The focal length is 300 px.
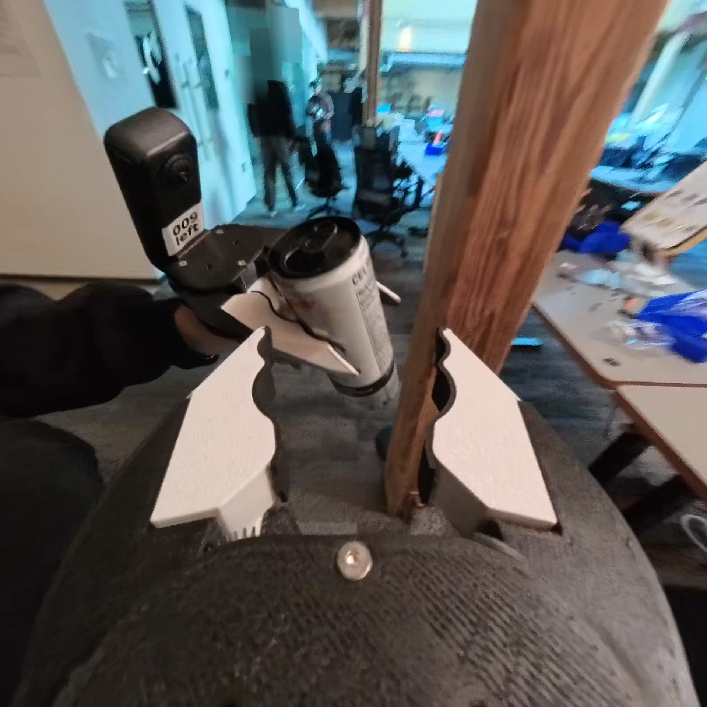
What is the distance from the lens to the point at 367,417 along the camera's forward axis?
157.4 cm

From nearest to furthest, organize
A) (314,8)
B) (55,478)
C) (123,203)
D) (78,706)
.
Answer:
(78,706), (55,478), (123,203), (314,8)

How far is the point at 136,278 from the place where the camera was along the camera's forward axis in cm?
255.4

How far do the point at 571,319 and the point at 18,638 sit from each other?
4.283 feet

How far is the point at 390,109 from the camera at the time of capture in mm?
4344

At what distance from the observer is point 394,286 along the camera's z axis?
2.770 m

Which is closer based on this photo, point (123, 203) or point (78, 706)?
point (78, 706)

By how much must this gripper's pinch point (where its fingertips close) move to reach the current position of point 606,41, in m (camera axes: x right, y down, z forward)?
(0.299, -0.354, 0.198)

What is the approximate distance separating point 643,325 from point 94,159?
308.0 centimetres

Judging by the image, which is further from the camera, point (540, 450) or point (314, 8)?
point (314, 8)

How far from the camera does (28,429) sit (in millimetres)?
270

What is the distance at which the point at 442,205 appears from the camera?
0.572 meters

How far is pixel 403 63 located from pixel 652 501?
18.932 ft

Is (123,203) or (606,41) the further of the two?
(123,203)

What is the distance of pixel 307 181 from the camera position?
3913mm

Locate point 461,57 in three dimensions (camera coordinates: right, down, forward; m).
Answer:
(1.553, -4.232, 4.248)

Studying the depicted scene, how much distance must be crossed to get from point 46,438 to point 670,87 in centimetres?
770.6

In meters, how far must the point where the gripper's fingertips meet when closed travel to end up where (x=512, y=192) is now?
0.451

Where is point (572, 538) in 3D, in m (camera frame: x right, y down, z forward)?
(0.042, 0.035, 0.056)

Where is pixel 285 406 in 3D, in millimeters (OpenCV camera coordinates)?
(-367, 289, 1609)

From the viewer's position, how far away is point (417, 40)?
414.3 cm

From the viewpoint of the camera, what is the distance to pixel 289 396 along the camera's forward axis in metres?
1.667

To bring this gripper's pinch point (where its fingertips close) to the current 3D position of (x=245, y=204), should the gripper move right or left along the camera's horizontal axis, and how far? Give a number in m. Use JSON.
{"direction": "left", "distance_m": 1.670}

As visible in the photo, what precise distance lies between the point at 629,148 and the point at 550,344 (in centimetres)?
362.7

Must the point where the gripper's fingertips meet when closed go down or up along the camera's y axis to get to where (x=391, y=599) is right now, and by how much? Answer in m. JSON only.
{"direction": "down", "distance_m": 0.052}

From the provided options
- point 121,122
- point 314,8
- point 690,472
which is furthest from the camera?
point 314,8
